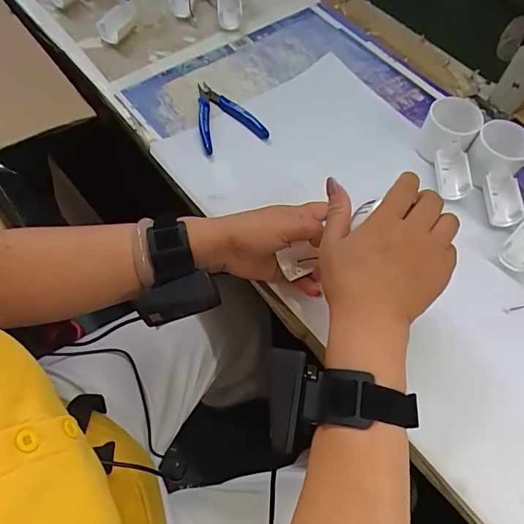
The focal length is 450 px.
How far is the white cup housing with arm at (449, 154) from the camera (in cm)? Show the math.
Opposite edges: (460, 97), (443, 198)
Actual size: about 11.6 cm
Size in the image = sqrt((460 - 443)^2 + (198 - 97)^2) = 102 px
Depth = focal length * actual size / size in the image = 450 * 11.6 / 102 = 51.2 cm
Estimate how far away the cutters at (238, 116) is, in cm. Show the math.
Opposite edges: (207, 85), (207, 156)
Actual size: about 8.6 cm
Size in the image = 156 - 85 = 71 px
Depth = focal length * actual size / size in the image = 450 * 8.6 / 71 = 54.5 cm
